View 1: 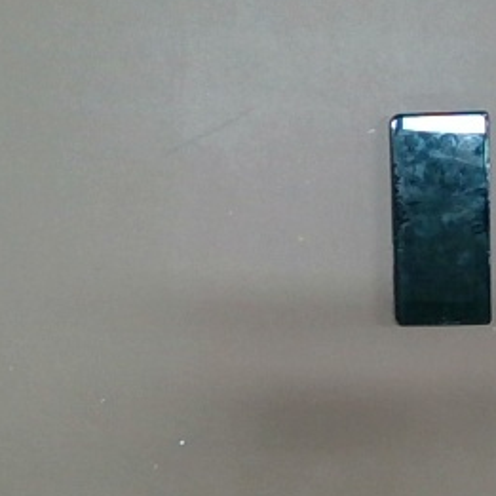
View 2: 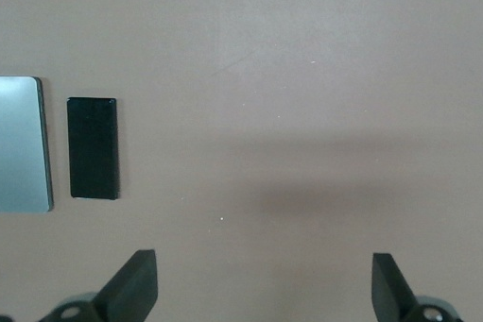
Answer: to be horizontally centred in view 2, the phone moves right.
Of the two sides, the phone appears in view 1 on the right.
